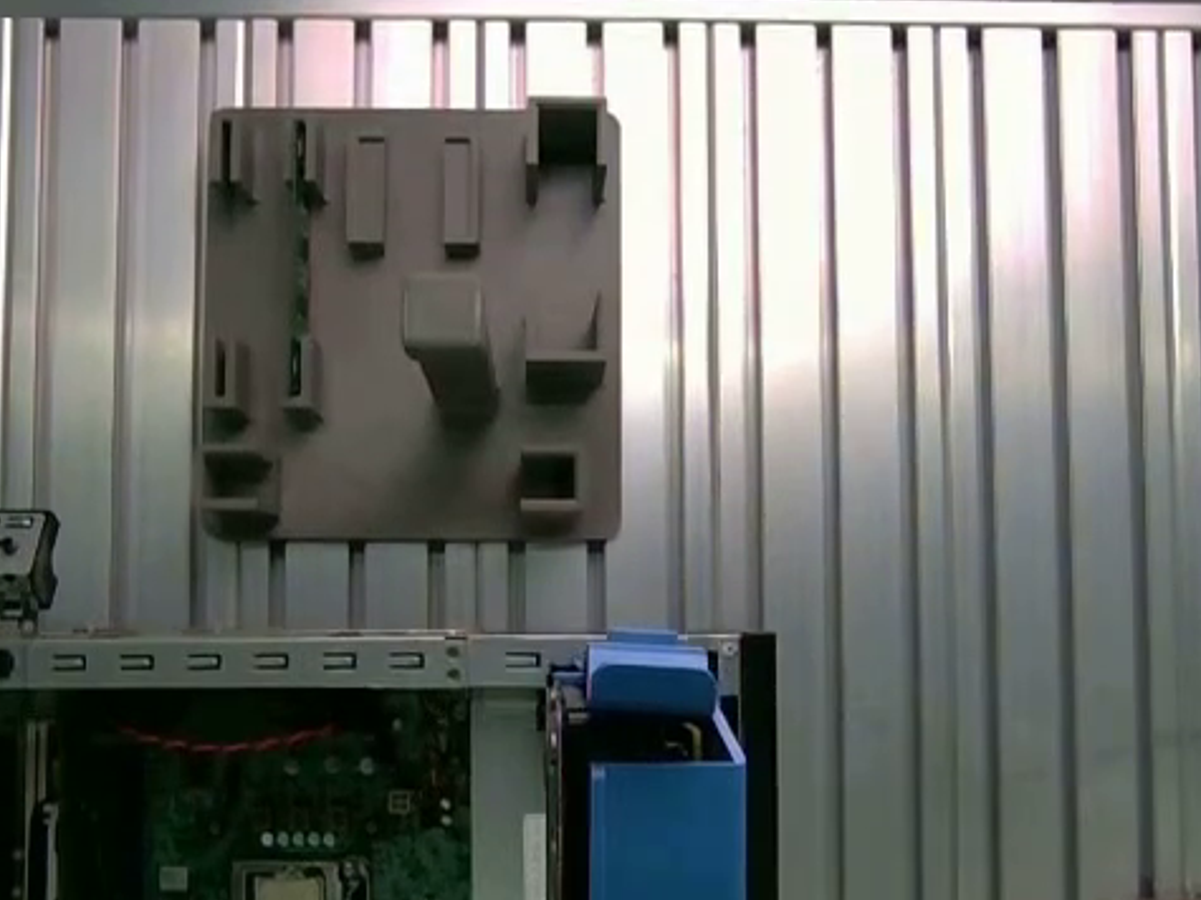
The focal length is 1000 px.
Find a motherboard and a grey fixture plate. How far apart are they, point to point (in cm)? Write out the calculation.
Motherboard: at (221, 881), depth ≈ 47.2 cm
Grey fixture plate: at (446, 218), depth ≈ 49.1 cm
Gap across the image ≈ 33.7 cm
Depth gap = 49.1 - 47.2 = 1.9 cm
Total distance = sqrt(gap across the image^2 + depth gap^2) = sqrt(33.7^2 + 1.9^2) = 33.8 cm
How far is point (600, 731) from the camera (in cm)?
13.2
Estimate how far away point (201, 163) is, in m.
0.503
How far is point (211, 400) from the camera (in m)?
0.471
